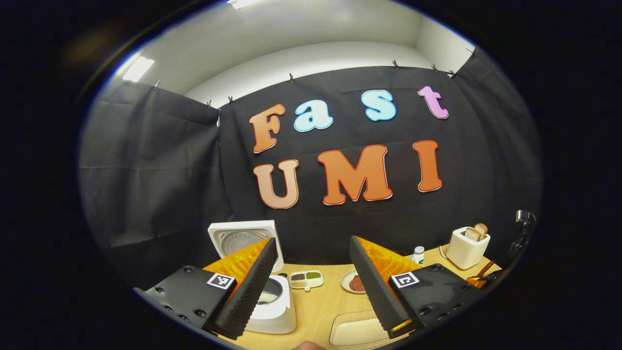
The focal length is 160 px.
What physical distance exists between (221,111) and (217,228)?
122.3cm

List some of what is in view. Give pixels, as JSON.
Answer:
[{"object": "pale shallow tray", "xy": [360, 330]}, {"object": "open cooker", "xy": [272, 304]}]

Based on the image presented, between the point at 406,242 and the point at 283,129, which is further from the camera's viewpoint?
the point at 283,129

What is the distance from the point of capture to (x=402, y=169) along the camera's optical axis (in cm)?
68.2

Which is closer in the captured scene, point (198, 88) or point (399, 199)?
point (399, 199)

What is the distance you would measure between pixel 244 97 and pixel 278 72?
0.390m

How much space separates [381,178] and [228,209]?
3.374ft

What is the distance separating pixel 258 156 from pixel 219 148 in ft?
1.361

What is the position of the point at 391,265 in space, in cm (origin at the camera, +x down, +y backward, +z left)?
(7.4, -8.6, -5.9)

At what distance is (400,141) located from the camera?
2.256ft

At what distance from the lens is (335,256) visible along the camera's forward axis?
0.791m

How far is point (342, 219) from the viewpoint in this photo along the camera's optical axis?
781mm

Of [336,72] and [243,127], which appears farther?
[243,127]

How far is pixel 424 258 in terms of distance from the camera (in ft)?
1.752

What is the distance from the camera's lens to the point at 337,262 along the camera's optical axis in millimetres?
786

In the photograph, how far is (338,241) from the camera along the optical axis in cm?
78.7

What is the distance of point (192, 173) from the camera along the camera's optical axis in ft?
2.512

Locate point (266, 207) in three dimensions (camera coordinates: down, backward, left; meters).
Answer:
(0.224, -0.945, 0.287)
